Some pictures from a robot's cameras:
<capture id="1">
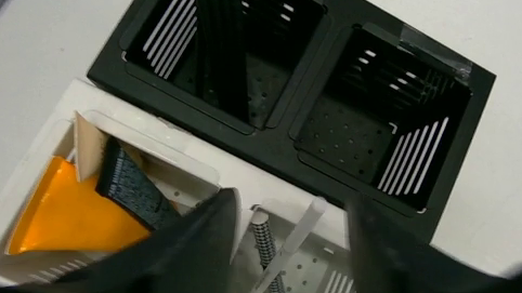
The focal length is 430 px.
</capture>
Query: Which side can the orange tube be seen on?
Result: left
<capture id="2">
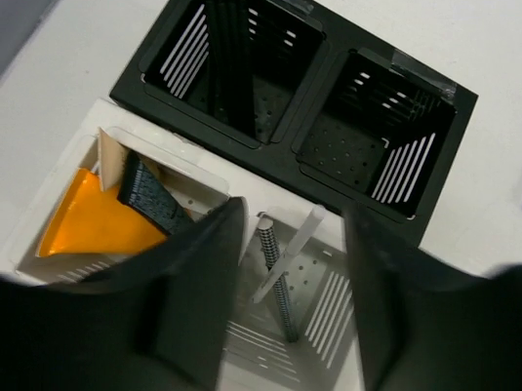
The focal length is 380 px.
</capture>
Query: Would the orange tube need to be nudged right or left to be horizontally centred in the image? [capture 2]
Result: right
